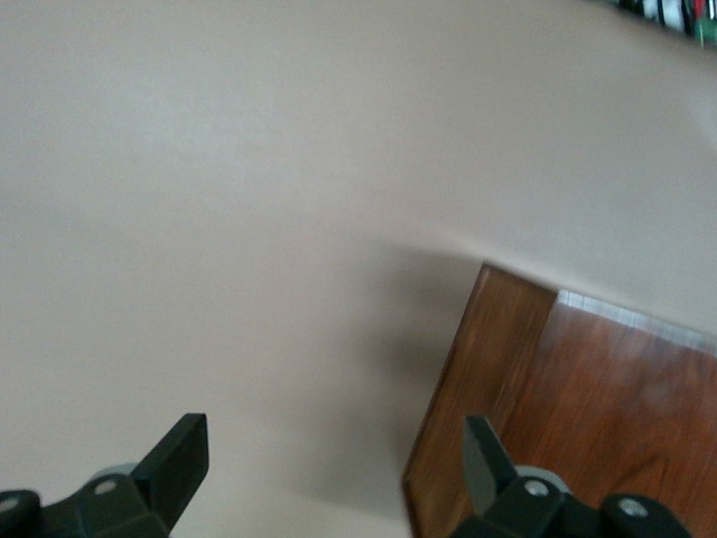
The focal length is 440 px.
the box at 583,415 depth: 0.400 m
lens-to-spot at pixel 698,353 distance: 0.395 m
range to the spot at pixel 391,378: 0.613 m
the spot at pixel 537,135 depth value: 0.569 m
